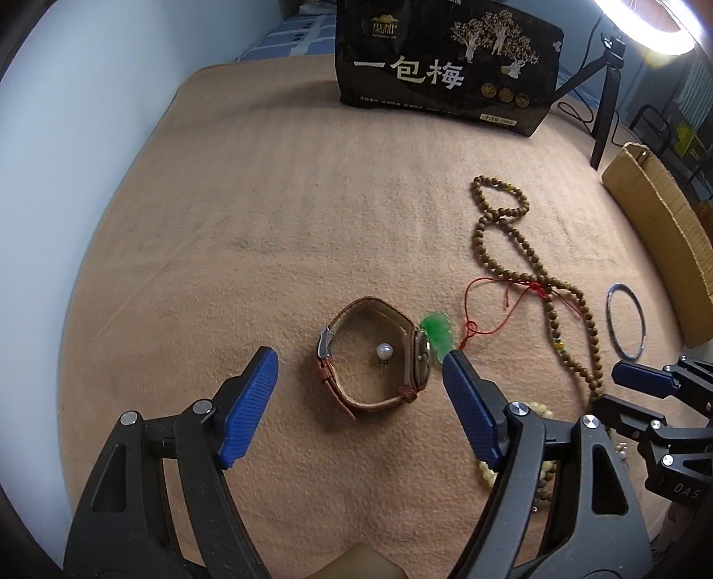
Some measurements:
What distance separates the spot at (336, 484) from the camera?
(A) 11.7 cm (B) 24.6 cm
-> A
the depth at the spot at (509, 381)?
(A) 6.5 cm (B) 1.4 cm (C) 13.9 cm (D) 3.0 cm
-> C
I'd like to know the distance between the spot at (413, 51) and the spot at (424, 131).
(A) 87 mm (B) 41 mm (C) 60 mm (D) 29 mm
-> A
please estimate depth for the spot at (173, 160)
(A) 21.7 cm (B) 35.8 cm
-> A
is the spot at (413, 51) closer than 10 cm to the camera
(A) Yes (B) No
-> B
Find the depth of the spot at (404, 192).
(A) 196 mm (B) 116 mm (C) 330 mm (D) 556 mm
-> A
